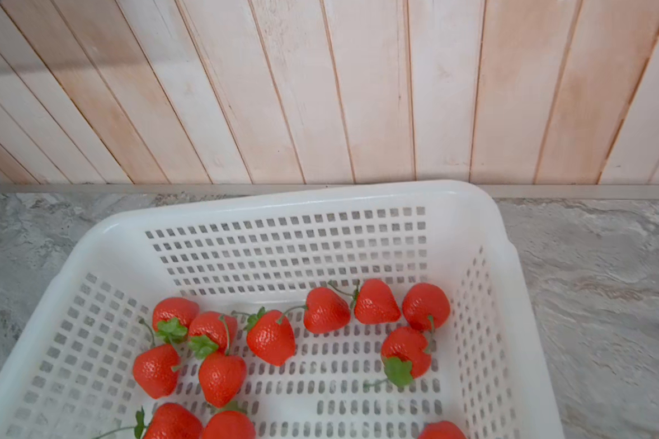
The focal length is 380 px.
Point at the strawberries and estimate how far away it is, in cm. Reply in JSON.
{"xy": [271, 337], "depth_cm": 32.5}
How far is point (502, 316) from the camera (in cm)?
23.3
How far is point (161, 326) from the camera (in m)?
0.35
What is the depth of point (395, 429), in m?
0.30
